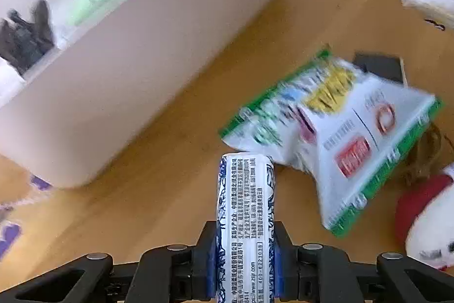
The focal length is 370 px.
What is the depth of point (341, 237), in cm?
21.2
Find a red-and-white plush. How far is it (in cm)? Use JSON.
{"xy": [449, 209], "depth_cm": 18.1}
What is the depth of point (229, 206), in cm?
11.9
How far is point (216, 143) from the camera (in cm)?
24.4
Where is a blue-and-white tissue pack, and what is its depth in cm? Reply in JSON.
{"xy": [244, 214], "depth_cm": 11.7}
